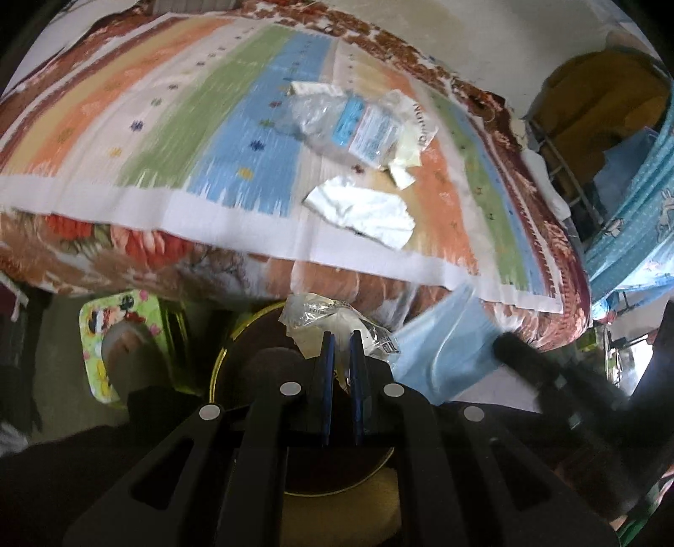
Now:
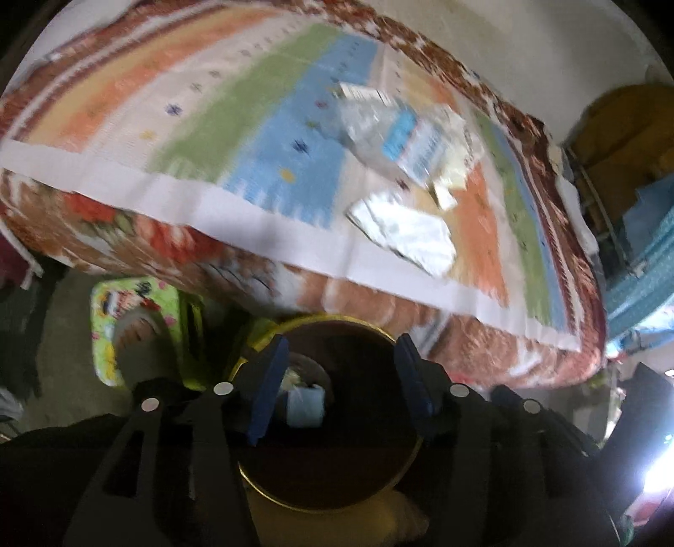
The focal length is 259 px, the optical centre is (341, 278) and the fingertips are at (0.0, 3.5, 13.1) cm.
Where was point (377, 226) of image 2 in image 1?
[334, 209]
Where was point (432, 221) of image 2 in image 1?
[388, 199]
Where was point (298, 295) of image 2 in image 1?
[267, 283]
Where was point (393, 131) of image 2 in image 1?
[342, 120]
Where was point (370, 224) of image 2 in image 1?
[327, 207]
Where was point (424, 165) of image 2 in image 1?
[376, 147]
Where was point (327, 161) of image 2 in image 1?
[282, 155]
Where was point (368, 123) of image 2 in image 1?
[318, 115]
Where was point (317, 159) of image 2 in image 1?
[273, 155]
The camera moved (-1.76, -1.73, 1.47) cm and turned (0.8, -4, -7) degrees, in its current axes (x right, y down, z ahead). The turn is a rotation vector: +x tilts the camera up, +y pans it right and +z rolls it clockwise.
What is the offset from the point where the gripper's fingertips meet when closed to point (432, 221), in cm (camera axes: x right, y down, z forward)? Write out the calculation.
Same point in image 1: (388, 199)
Lens distortion: too large to triangulate
Estimated depth ≈ 28.4 cm
Right of the camera ≈ 10.7 cm
Down from the camera ≈ -6.6 cm
Offset = (right, down, depth) - fingertips = (10.7, -6.6, 28.4) - (0.0, 3.5, 13.1) = (10.7, -10.1, 15.3) cm
Is that point where the fingertips would close? no
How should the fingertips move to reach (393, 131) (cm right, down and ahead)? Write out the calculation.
Same point in image 1: (342, 120)
Lens distortion: too large to triangulate
Estimated depth ≈ 26.5 cm
Right of the camera ≈ 6.1 cm
Down from the camera ≈ -17.3 cm
Offset = (right, down, depth) - fingertips = (6.1, -17.3, 26.5) - (0.0, 3.5, 13.1) = (6.1, -20.8, 13.4) cm
Is that point where the fingertips would close? no
